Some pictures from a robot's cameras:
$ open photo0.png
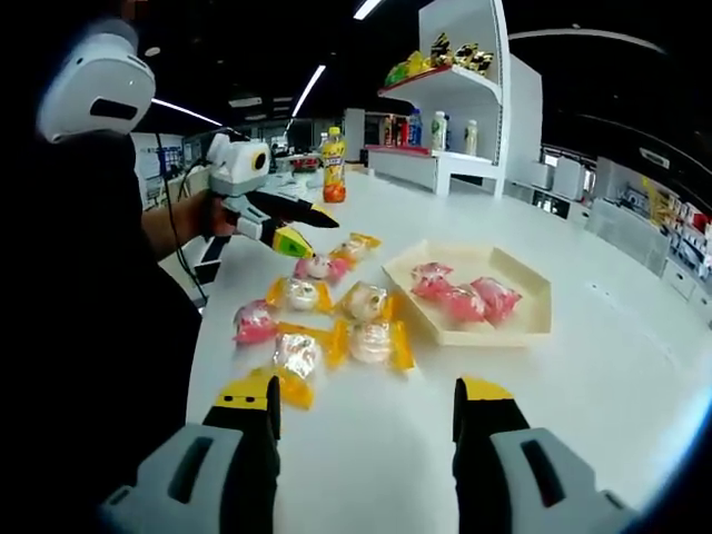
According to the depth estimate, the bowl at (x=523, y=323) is 8.3 inches from the camera.
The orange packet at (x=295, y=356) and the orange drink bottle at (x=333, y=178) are 21.2 inches apart.
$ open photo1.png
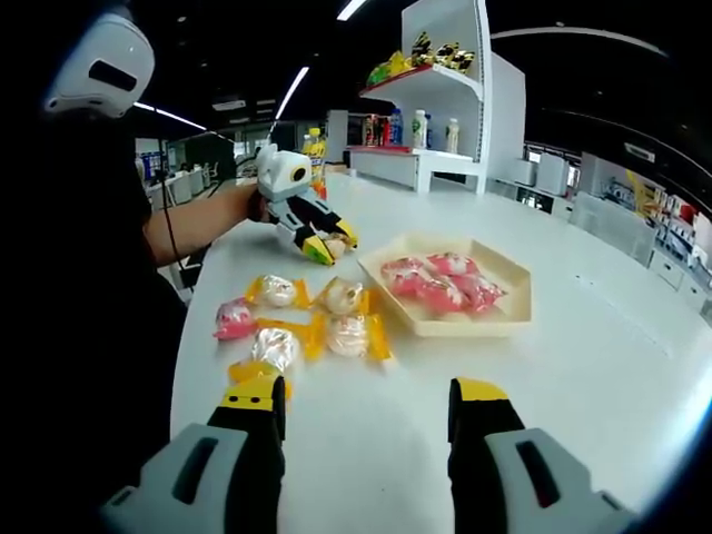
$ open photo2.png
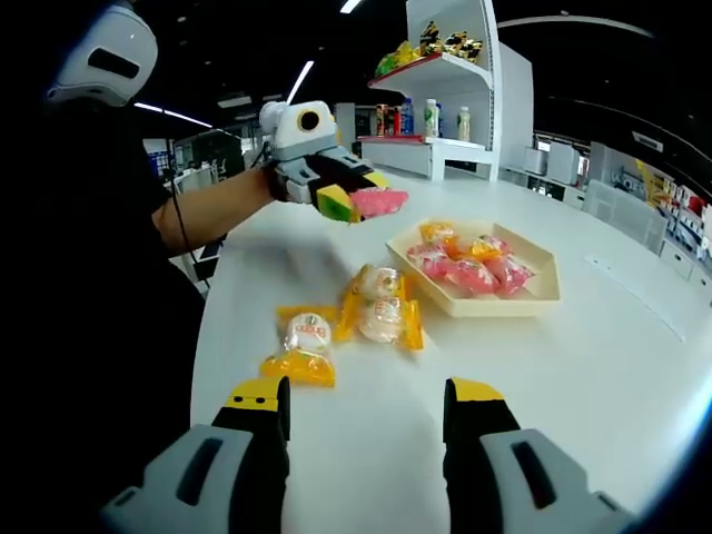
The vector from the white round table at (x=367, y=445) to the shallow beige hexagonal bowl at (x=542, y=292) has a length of 9.1 inches.
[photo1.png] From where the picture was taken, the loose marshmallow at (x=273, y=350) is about 6.3 inches away.
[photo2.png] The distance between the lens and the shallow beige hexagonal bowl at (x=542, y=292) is 8.1 inches.
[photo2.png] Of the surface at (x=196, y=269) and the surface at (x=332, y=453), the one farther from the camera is the surface at (x=196, y=269).
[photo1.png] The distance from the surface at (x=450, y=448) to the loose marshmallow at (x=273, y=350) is 5.7 inches.
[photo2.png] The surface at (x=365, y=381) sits 5.8 inches from the camera.
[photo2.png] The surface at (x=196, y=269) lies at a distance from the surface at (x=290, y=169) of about 16.7 inches.
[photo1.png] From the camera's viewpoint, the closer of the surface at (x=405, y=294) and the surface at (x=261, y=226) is the surface at (x=405, y=294).
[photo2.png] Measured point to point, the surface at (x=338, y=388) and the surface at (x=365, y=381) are 0.7 inches apart.
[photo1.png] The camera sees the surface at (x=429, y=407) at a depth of 5.5 inches.
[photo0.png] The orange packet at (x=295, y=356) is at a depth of 6.4 inches.
